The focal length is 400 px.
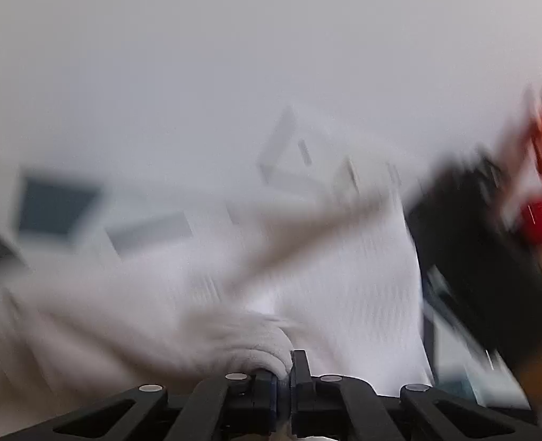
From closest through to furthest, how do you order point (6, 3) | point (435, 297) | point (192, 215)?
point (6, 3) < point (192, 215) < point (435, 297)

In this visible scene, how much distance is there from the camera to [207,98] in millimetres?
449

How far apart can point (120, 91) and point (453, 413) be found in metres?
0.433

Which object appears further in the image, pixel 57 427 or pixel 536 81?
pixel 536 81

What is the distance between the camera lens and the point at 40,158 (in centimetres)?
39.5

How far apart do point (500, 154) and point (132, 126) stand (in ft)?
2.186

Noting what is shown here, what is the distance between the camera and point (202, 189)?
519mm

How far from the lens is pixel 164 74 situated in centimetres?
41.4

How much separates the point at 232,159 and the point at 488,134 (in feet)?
1.569

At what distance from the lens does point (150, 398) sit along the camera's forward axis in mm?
84

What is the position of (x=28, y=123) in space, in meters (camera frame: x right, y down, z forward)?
(-0.261, -0.112, 0.363)

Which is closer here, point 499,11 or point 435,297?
point 499,11

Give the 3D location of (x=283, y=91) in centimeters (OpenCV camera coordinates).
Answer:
(1.4, -16.2, 47.8)

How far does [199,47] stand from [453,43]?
0.370 meters

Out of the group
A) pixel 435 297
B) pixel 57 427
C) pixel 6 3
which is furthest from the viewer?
pixel 435 297

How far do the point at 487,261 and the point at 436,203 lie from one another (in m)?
0.153

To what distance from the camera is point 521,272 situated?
1.998 feet

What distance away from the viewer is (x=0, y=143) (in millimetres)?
353

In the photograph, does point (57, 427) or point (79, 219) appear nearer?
point (57, 427)

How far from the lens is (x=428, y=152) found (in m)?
0.625

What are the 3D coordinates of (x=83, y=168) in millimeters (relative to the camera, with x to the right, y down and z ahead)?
(-224, -66, 436)

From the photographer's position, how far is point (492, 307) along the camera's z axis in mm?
635

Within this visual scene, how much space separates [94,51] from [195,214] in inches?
10.06
